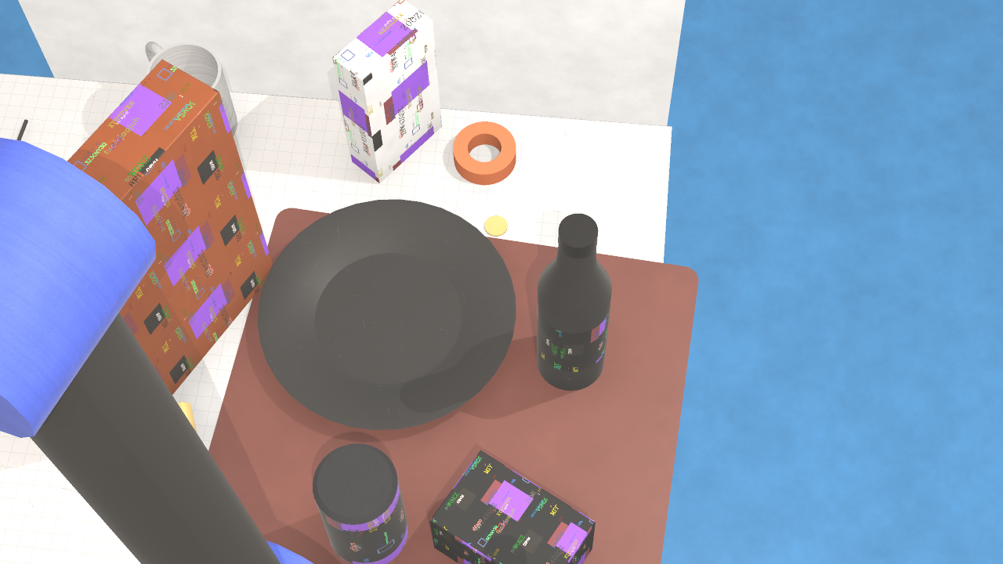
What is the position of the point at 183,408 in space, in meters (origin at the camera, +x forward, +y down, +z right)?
(1.304, 0.110, -0.275)

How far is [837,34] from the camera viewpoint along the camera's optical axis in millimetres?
2433

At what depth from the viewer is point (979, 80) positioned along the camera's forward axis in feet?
7.830

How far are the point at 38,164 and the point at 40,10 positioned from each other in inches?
47.05

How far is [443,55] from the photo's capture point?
176.4 centimetres

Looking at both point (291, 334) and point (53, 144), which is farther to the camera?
point (53, 144)

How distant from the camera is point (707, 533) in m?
2.044

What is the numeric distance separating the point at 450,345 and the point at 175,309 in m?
0.246

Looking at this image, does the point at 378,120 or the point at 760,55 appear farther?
the point at 760,55

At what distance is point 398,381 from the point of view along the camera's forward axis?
1.328m

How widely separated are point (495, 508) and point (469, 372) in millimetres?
158

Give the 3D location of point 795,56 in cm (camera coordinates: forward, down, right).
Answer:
(241.3, -36.1, 47.1)

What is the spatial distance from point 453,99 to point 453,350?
577mm

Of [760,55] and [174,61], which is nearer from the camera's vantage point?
[174,61]

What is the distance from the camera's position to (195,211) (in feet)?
3.927

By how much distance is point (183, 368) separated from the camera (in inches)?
52.04

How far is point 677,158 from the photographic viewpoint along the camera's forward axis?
7.632 feet

